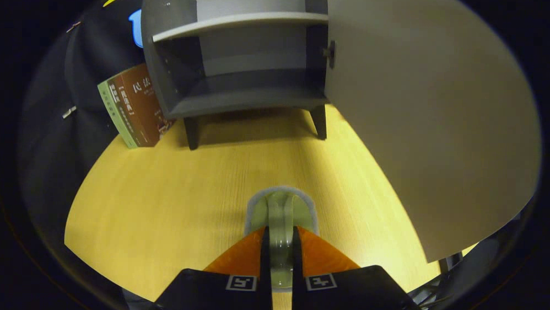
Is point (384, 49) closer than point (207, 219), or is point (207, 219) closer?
point (384, 49)

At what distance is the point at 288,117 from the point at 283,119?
18mm

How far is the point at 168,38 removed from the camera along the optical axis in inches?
8.72

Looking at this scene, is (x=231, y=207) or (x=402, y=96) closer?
(x=402, y=96)

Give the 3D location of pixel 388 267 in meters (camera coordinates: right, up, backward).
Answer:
(0.178, -0.206, -0.188)

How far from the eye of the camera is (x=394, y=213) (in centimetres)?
26.0

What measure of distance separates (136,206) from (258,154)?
0.303 metres

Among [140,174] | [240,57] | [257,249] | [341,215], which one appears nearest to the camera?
[257,249]

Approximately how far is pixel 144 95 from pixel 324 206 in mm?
527

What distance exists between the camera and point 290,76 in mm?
462

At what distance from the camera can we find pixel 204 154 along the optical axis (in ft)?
1.276

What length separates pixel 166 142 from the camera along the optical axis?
0.434m

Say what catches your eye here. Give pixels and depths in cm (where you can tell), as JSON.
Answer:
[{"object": "inner knob", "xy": [332, 53], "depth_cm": 25.6}, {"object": "pale green mug", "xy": [281, 211]}, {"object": "wooden table", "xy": [156, 191], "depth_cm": 31.4}, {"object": "small grey cabinet", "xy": [238, 48], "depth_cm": 47.9}]

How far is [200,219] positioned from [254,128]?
283mm

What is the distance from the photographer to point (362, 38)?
6.13 inches

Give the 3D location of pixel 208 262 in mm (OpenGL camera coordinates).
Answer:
(-104, -189, -216)

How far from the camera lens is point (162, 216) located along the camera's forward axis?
10.74 inches

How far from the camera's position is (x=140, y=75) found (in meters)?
0.336
